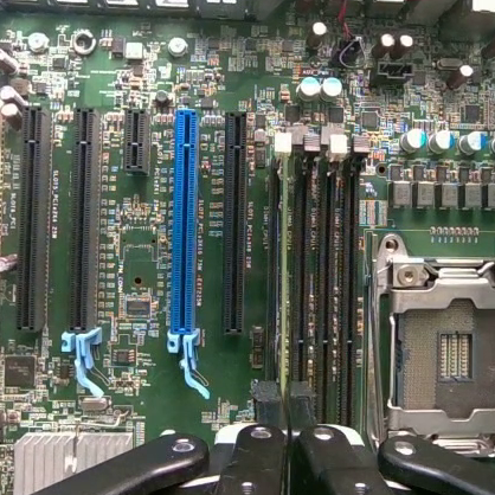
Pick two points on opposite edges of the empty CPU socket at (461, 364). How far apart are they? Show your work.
Physical span ≈ 7.6 cm
Edge pixels: (455, 258), (466, 438)
Span in the image = √((466 - 455)² + (438 - 258)²) = 180 px
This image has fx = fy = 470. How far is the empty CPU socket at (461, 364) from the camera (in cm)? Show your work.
Depth = focal length × physical span / span in the image = 470 × 7.6 / 180 = 19.8 cm
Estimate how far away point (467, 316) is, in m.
0.200
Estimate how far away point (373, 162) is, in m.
0.203
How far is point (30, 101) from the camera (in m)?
0.196
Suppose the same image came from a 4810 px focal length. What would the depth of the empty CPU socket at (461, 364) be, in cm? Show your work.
Depth = focal length × physical span / span in the image = 4810 × 7.6 / 180 = 203.1 cm
